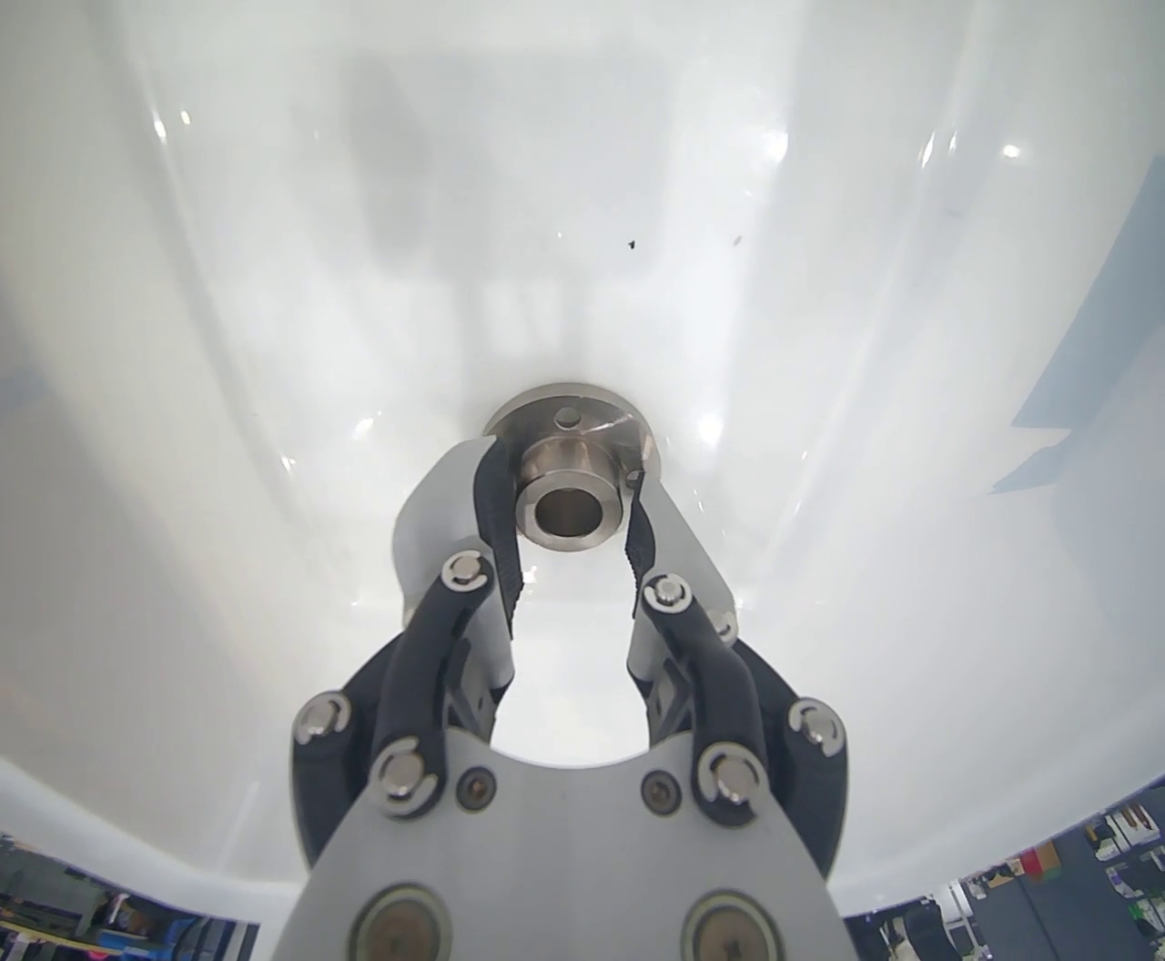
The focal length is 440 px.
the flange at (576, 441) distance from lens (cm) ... 12
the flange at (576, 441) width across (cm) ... 4
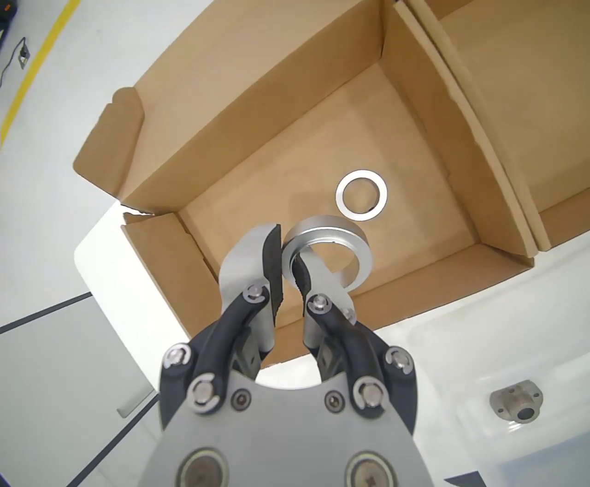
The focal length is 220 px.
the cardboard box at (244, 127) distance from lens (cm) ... 22
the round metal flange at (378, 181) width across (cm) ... 5
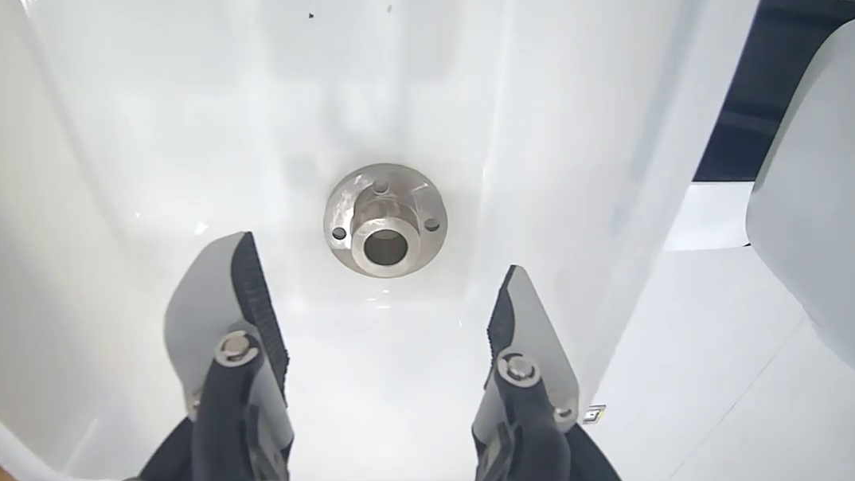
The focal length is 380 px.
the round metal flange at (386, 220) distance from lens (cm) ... 15
